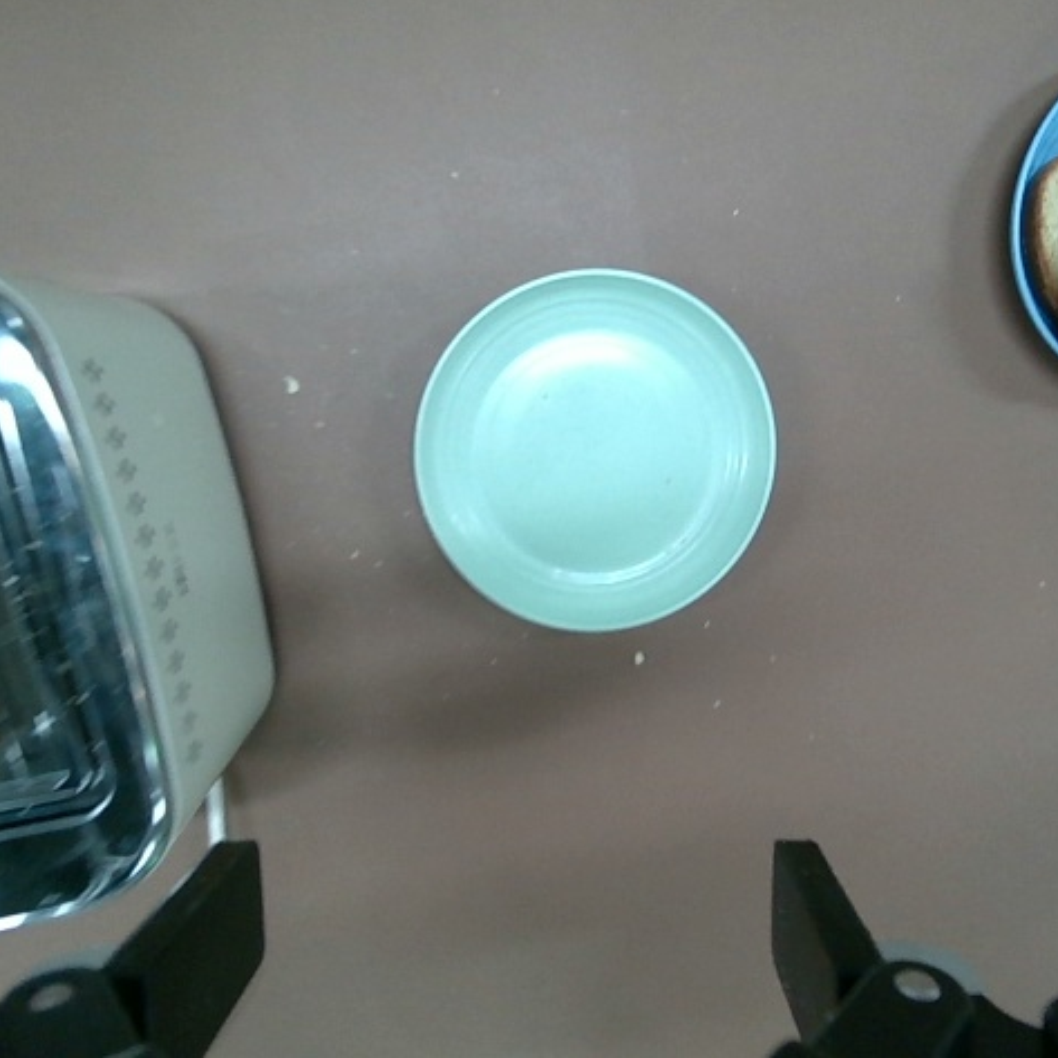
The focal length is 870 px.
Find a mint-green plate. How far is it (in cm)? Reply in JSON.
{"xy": [596, 437], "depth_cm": 49.1}
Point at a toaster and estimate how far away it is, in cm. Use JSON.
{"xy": [63, 672], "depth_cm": 31.2}
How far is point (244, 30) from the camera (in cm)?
44.3
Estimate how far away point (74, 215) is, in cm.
45.0
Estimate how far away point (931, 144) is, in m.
0.488
